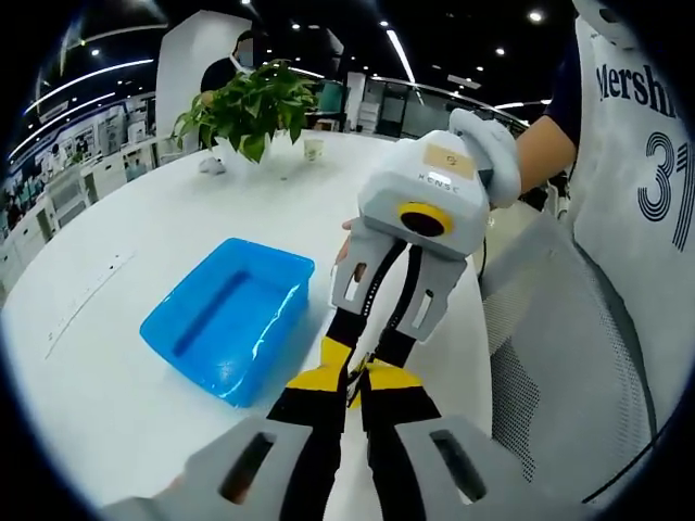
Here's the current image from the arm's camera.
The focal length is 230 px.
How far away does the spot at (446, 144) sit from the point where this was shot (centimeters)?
About 10 centimeters.

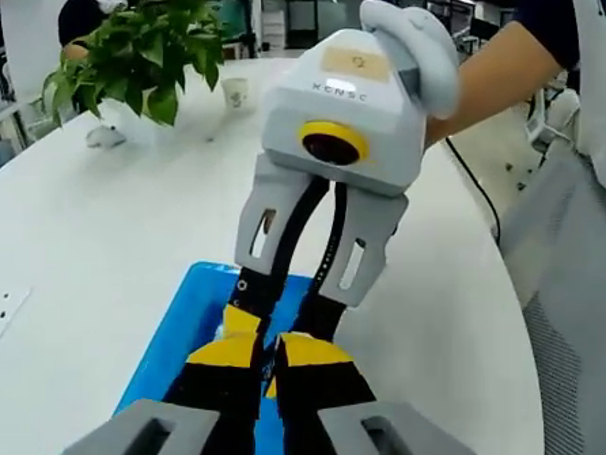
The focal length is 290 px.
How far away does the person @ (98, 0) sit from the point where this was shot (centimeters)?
About 70 centimeters.

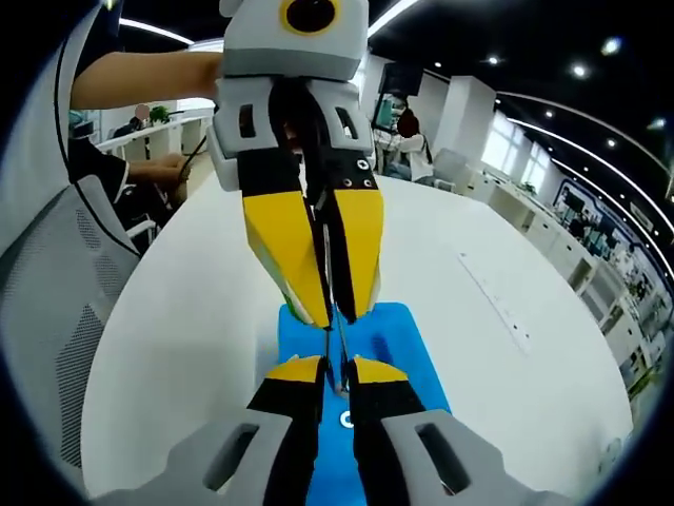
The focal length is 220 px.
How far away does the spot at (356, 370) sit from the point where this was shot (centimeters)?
About 9 centimeters.

